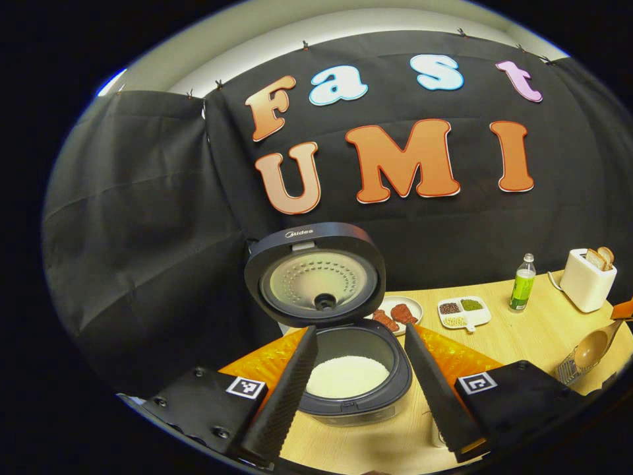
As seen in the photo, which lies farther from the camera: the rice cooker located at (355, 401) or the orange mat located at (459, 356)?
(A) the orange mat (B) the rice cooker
B

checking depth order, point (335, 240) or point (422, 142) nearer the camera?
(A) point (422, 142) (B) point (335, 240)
B

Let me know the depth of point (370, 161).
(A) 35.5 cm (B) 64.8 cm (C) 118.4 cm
B

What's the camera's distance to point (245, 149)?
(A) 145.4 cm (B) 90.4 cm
B

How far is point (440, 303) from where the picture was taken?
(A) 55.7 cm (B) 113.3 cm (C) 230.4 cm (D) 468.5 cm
A

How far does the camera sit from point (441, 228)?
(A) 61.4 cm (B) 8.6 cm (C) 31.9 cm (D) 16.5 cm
A

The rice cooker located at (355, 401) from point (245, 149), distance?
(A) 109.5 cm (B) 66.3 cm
A

